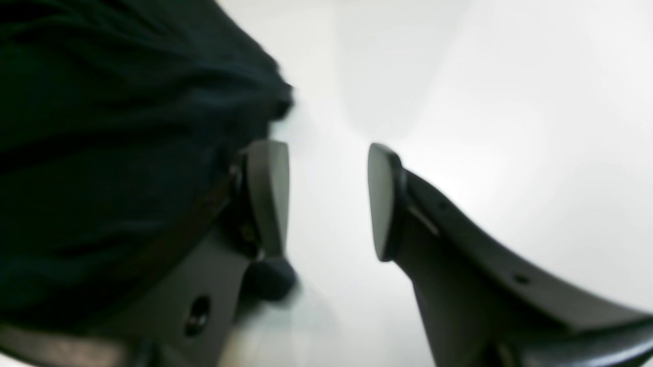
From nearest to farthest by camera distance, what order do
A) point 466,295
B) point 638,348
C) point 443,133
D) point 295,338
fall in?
point 638,348 → point 466,295 → point 295,338 → point 443,133

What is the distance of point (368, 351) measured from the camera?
176 millimetres

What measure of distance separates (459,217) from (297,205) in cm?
14.2

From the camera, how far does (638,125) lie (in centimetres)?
27.1

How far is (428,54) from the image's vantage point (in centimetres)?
26.7

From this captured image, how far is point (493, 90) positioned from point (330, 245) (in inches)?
8.37

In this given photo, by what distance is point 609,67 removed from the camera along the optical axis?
296mm

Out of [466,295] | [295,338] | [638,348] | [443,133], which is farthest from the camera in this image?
[443,133]

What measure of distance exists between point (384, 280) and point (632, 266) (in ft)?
0.674

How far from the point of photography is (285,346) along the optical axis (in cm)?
17.1

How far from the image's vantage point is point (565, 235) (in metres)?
0.219

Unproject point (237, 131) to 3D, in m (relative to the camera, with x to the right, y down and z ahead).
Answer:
(-0.063, -0.037, 0.199)

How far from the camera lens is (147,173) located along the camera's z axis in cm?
19.2

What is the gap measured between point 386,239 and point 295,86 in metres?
0.184

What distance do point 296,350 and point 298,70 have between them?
0.213m

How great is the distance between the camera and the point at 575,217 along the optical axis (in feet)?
0.742

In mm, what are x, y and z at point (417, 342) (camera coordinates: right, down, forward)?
(59, 103, 181)

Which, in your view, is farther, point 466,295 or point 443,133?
point 443,133

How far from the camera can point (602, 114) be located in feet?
0.883

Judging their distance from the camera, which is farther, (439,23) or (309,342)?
(439,23)

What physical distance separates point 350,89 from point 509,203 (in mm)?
160

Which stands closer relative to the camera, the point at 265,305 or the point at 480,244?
the point at 480,244

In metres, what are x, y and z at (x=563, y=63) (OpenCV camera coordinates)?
(0.246, -0.125, 0.287)
